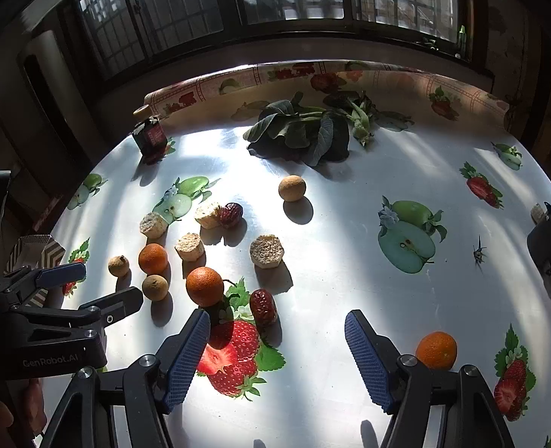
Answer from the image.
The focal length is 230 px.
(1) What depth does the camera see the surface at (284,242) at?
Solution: 21.4 cm
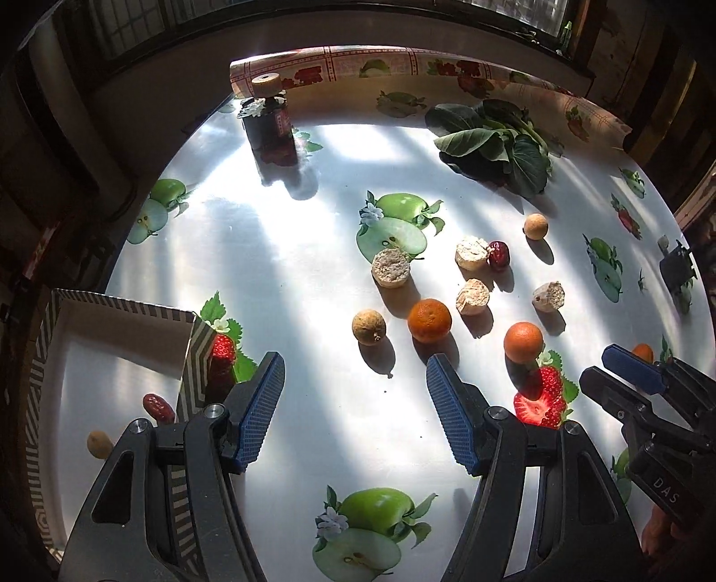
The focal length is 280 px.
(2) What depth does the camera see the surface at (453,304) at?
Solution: 21.0 cm
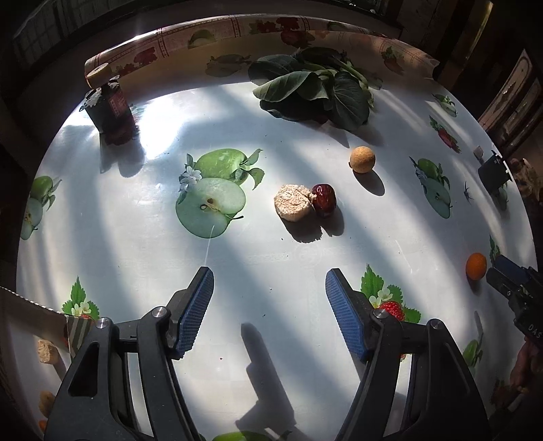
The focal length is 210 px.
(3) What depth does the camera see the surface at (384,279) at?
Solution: 15.7 cm
